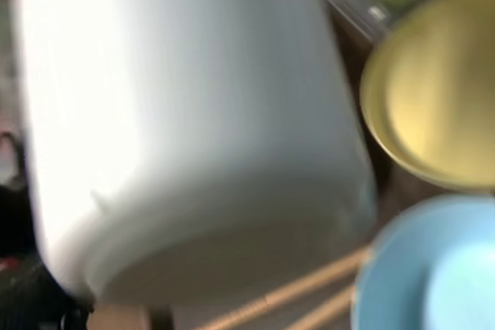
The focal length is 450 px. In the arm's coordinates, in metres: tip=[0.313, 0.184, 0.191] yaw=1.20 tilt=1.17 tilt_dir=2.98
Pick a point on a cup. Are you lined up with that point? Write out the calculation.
Cup: at (174, 69)
Spot straight below the gripper: (305, 272)
Gap right in the image ≈ -0.001 m
Gap up in the image ≈ 0.019 m
Image right, in the arm's axes = (cos(yaw), sin(yaw)) = (cos(1.20), sin(1.20)) = (0.362, 0.932)
Image up, in the arm's axes = (-sin(yaw), cos(yaw)) = (-0.932, 0.362)
Move = gap right × image right + gap up × image up = -0.001 × (0.362, 0.932) + 0.019 × (-0.932, 0.362) = (-0.018, 0.006) m
Target = tip + move = (0.313, 0.184) + (-0.018, 0.006) = (0.295, 0.190) m
Distance to move = √((-0.018)² + 0.006²) = 0.019 m
Lined up (within 0.02 m)? 0.019 < 0.02, so yes
